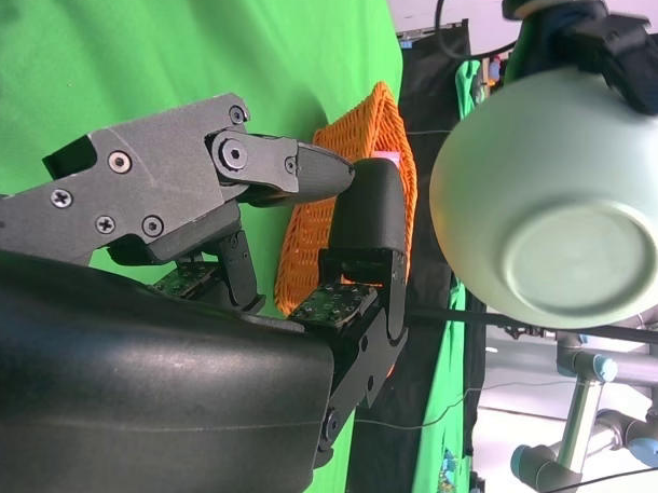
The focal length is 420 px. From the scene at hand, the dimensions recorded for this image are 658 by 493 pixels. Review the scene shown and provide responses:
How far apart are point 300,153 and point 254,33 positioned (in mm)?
286

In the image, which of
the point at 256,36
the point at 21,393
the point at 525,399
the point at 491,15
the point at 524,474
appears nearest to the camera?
the point at 21,393

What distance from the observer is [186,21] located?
11.43 inches

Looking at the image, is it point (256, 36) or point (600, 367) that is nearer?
point (256, 36)

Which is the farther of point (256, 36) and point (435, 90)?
point (435, 90)

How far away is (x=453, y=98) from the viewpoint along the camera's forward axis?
3.525 feet

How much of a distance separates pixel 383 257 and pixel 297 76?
0.342 meters

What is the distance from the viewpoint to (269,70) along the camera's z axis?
38.8 centimetres

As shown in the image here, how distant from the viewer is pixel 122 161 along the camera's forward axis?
0.089 m

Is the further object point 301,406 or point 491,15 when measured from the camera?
point 491,15

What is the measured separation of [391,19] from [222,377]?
0.816m

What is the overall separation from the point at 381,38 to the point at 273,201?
26.18 inches

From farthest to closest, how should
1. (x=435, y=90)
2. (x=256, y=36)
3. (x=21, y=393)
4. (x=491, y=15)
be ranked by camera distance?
(x=491, y=15) → (x=435, y=90) → (x=256, y=36) → (x=21, y=393)

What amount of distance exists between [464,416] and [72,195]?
1207 millimetres

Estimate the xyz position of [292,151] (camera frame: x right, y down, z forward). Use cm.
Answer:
(-1.1, -2.9, 12.8)

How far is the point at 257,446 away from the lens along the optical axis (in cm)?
8.4

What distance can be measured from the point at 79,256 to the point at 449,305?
2.899 feet

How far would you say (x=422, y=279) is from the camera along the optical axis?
915 mm

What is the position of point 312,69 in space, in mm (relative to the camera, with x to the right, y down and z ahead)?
(-19, -199, 472)

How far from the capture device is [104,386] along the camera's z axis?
6.2 cm

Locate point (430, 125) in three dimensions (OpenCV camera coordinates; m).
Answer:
(0.262, -0.310, 1.070)

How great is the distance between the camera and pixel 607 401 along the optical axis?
150.8 centimetres

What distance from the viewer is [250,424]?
3.25 inches
